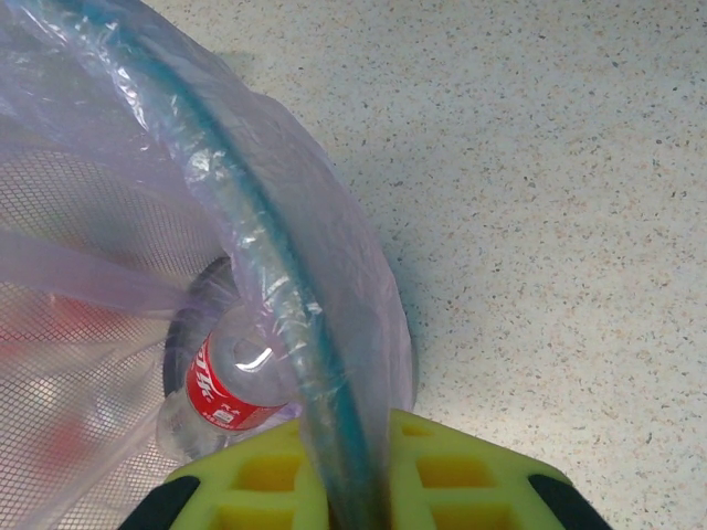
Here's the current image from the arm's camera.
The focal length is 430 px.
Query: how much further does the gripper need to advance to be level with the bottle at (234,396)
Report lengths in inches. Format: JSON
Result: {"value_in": 3.8}
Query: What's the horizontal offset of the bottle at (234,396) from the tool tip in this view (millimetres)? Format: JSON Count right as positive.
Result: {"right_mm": -62}
